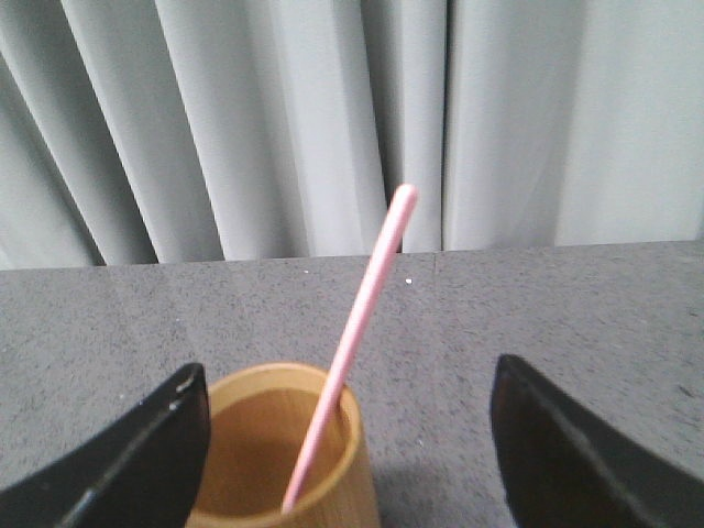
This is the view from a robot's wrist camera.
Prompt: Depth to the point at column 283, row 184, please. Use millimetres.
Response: 586 mm.

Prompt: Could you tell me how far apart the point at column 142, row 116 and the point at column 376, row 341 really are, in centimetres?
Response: 32.7 cm.

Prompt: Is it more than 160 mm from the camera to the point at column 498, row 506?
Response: Yes.

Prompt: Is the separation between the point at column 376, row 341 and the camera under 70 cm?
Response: Yes.

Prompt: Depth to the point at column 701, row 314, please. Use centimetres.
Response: 43.3 cm.

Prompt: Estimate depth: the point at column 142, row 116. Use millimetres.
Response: 548 mm.

